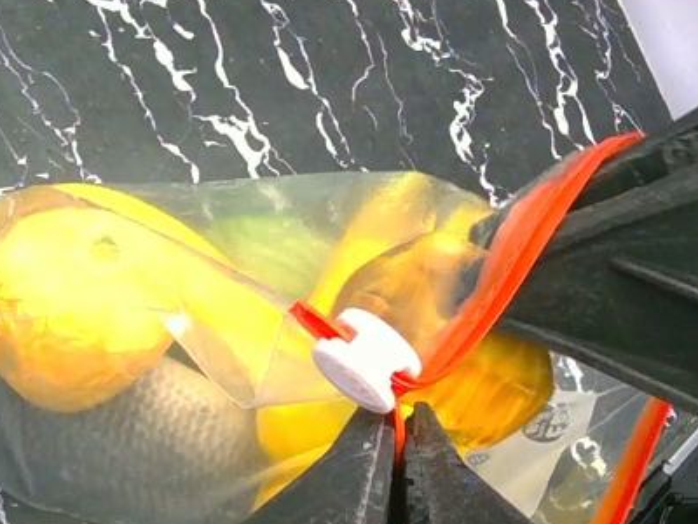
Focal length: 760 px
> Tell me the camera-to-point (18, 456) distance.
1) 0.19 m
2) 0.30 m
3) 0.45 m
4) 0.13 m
2
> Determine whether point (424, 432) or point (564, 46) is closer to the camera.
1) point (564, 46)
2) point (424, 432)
2
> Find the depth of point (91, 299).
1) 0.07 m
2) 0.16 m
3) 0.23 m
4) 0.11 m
3
